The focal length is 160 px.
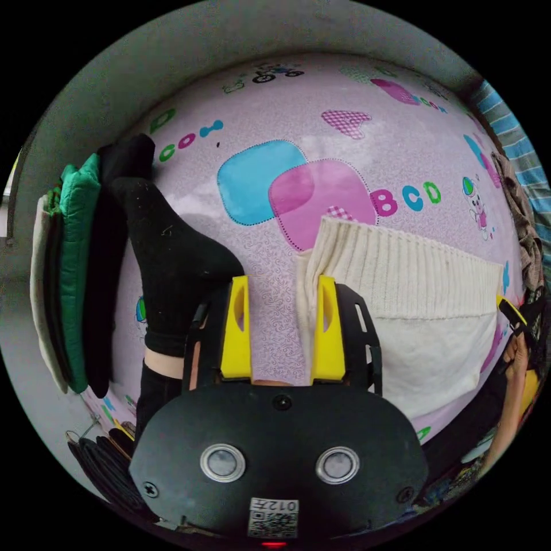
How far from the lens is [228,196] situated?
0.20 m

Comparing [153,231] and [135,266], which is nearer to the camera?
[153,231]

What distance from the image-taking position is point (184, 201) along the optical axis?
8.22 inches

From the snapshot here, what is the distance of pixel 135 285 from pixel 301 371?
0.32 metres

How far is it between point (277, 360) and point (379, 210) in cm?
24.4

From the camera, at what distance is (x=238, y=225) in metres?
0.20

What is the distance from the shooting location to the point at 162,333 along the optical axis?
0.432 ft

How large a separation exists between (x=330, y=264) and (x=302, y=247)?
1.61 inches

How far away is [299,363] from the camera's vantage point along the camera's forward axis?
7.83 inches

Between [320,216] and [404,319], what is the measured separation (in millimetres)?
170

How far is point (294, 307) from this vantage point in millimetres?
197

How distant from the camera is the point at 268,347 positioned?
202 mm

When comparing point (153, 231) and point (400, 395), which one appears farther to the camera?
point (400, 395)

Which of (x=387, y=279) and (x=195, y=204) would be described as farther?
(x=195, y=204)

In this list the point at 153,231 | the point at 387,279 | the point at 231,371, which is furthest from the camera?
the point at 387,279

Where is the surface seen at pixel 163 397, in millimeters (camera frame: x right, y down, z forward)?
(-122, 124, 115)

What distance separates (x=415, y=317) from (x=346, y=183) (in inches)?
7.83

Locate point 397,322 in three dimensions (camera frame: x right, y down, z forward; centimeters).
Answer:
(14.8, 5.3, 16.3)

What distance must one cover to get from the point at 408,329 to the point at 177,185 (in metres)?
0.41

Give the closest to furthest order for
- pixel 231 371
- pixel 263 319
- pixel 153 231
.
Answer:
pixel 231 371 < pixel 153 231 < pixel 263 319

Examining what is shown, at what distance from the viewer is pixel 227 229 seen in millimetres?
202

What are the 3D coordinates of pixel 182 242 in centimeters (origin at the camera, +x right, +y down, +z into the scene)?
(-9.7, -3.8, 14.3)

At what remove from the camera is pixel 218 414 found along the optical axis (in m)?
0.04
